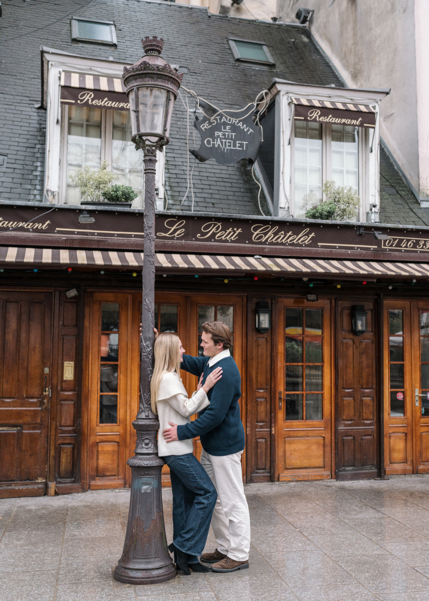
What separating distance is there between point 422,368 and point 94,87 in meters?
6.36

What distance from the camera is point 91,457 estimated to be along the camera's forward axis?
23.4 feet

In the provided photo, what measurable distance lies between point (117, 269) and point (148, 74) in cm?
273

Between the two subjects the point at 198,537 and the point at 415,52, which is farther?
the point at 415,52

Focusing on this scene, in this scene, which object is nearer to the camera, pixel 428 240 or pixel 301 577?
pixel 301 577

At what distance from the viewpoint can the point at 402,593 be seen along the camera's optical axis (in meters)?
4.18

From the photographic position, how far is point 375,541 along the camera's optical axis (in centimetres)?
536

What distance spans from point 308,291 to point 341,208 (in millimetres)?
1444

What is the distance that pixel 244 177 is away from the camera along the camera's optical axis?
8875 millimetres

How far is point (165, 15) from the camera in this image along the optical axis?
1145 cm

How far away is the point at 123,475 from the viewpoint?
23.6ft

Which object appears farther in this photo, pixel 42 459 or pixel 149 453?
pixel 42 459

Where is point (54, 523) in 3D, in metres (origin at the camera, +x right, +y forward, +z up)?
(-1.69, 5.82, -2.36)

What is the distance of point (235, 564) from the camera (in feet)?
14.9

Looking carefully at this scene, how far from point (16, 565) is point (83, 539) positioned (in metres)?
0.77

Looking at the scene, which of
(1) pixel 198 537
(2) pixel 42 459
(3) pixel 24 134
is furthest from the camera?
(3) pixel 24 134

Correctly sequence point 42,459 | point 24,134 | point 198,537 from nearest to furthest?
point 198,537 → point 42,459 → point 24,134

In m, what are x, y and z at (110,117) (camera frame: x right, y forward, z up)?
(-1.55, 8.19, 2.73)

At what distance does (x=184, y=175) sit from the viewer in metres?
8.54

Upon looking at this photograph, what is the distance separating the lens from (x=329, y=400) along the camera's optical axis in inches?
316

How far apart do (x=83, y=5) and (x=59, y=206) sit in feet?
20.6

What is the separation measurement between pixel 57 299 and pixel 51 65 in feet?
11.0

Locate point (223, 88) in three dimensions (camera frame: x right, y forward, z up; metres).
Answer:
(0.16, 9.97, 3.84)
